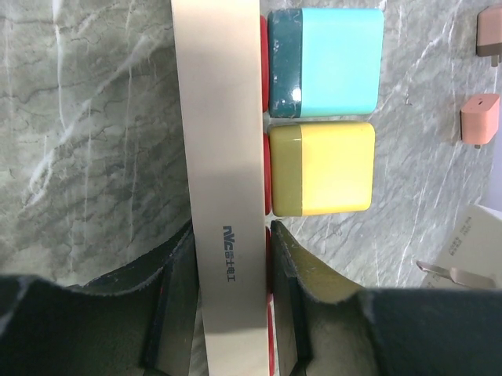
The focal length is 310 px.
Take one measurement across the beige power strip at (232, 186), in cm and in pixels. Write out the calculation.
Physical size ≈ 2.6 cm
Endpoints: (189, 188), (263, 186)
Size in the image = √((263 - 189)² + (188 - 186)²) = 74 px
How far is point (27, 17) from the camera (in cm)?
10.4
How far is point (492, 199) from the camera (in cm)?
50.2
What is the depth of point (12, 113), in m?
0.107
